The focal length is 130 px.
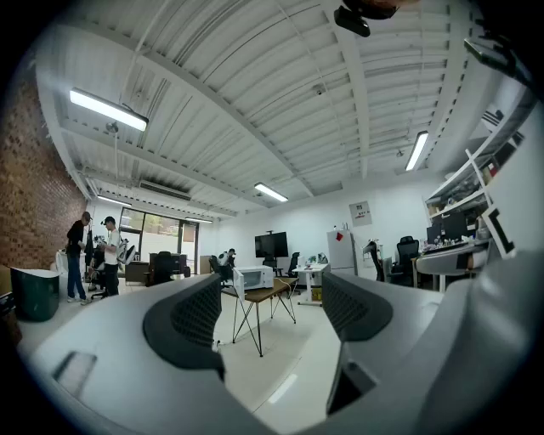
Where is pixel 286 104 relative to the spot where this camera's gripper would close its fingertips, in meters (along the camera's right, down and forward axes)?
(0.149, -1.449, 1.226)

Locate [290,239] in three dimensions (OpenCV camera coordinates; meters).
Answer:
(0.524, 0.813, 3.963)

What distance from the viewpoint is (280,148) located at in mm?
2118

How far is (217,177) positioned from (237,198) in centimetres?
105.5

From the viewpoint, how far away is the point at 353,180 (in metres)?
3.075

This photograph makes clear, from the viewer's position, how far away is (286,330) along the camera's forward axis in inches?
59.71

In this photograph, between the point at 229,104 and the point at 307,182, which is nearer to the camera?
the point at 229,104

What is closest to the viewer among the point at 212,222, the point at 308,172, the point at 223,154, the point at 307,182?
the point at 223,154

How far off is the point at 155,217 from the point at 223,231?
3.002 meters

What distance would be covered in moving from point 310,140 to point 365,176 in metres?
1.874

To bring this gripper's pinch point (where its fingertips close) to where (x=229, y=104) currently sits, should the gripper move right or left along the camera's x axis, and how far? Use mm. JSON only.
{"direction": "left", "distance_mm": 550}

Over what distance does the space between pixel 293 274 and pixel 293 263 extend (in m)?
0.350

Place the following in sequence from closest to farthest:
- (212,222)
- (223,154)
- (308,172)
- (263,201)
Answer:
(223,154) < (308,172) < (263,201) < (212,222)

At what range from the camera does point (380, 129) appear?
1.555 m

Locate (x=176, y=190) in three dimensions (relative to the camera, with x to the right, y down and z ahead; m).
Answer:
(-2.593, -0.610, 2.886)

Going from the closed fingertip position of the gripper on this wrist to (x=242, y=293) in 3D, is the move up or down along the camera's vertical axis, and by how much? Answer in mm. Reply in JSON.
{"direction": "down", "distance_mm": 683}

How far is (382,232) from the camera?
2.417 meters

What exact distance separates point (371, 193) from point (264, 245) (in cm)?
333.0

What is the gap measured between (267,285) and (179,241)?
4773mm

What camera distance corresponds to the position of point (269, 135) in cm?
183.1

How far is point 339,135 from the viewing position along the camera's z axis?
1.803 meters

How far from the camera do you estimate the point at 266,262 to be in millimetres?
3504

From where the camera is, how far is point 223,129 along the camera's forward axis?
5.327 ft

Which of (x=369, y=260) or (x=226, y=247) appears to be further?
(x=226, y=247)

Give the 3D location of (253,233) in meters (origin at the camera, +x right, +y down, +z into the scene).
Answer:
(-0.772, 0.759, 4.832)

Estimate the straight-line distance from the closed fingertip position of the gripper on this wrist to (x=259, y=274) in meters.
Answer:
1.564

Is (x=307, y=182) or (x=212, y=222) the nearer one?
(x=307, y=182)
